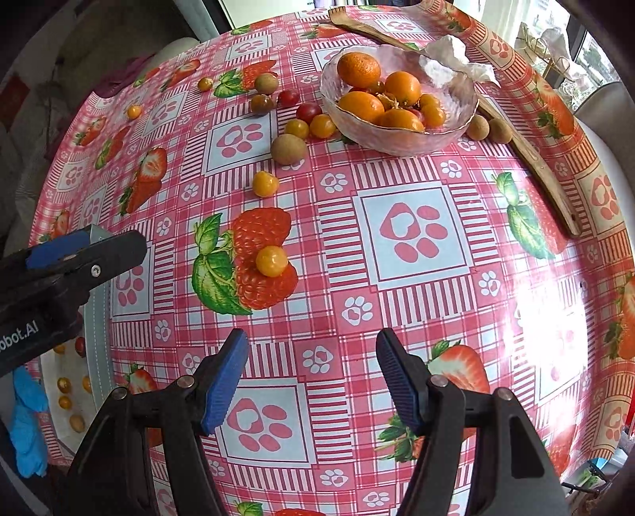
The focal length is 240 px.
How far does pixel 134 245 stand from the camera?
101 mm

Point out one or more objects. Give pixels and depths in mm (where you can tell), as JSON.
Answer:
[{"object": "orange cherry tomato", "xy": [271, 260], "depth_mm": 155}, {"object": "tray", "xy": [98, 357]}, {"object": "wooden stick", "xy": [543, 175]}, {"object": "crumpled tissue", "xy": [457, 52]}]

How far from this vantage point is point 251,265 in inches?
6.82

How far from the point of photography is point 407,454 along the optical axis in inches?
4.91

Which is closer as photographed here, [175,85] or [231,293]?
[231,293]

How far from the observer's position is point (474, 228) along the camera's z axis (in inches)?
5.90

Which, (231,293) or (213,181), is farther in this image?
(213,181)

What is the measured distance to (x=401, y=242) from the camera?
6.24 inches

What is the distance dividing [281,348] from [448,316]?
0.373 ft

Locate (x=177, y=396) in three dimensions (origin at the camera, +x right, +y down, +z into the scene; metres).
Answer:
(-0.045, 0.042, 0.066)

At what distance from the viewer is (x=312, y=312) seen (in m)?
0.158

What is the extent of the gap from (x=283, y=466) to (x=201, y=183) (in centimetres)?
24.7

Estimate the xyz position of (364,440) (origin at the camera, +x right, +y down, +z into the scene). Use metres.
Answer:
(0.036, 0.115, 0.133)

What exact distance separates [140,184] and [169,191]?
6.0cm

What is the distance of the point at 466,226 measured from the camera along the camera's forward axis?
151 mm

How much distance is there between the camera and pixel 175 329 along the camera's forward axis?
17.3 cm

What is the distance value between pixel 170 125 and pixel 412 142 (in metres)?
0.286

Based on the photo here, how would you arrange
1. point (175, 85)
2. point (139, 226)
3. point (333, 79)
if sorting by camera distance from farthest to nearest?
point (175, 85)
point (139, 226)
point (333, 79)
